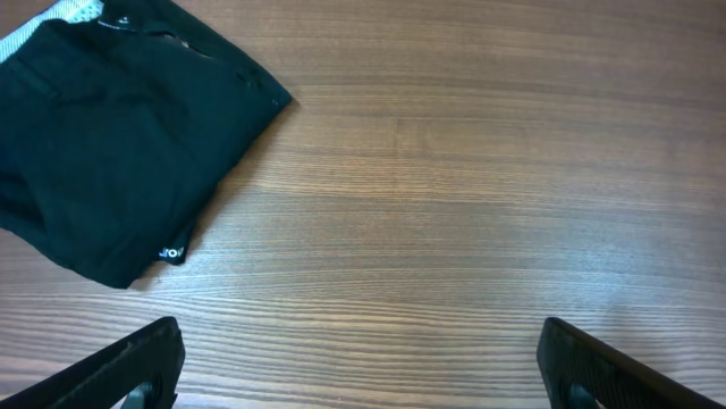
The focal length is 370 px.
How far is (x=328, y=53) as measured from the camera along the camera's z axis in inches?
18.46

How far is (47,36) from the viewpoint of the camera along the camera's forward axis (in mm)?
325

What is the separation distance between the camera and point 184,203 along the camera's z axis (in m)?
0.368

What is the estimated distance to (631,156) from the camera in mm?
480

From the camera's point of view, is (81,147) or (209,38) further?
(209,38)

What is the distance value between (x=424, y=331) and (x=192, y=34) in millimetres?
422

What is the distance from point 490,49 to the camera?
492 millimetres

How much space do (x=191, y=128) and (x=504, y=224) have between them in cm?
36.7

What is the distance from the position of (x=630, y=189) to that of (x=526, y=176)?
0.141 meters

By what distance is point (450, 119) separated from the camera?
466 millimetres

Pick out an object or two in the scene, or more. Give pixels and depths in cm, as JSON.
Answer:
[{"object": "black shorts", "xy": [115, 136], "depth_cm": 34.9}, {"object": "small white label", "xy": [171, 252], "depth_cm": 38.2}]

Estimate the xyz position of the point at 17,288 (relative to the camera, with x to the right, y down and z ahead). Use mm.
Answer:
(-361, 86, 381)

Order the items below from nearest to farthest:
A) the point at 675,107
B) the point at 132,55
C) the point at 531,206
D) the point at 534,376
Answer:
1. the point at 132,55
2. the point at 534,376
3. the point at 531,206
4. the point at 675,107

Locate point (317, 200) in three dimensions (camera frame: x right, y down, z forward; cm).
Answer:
(-5.4, -0.5, 42.9)

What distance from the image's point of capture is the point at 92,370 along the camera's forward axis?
6.6 cm

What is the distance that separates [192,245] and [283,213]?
0.105m

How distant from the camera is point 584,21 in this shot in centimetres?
51.6

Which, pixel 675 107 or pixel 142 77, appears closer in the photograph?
pixel 142 77
